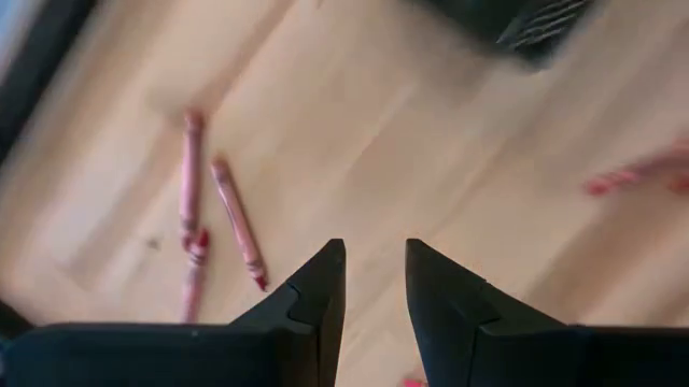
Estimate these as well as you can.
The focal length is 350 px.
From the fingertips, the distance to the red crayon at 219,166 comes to 0.153 m.
